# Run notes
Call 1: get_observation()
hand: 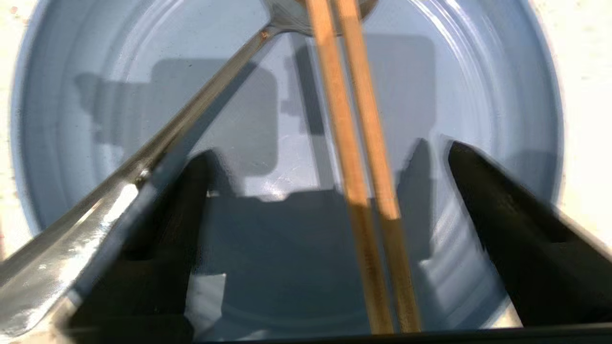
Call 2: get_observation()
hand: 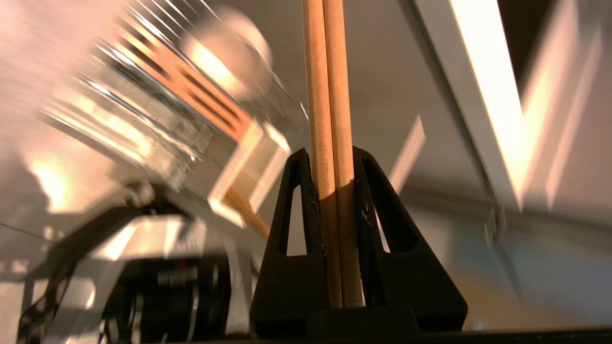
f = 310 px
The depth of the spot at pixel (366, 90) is 0.575m.
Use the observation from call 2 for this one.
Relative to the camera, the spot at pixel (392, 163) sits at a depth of 0.502m.
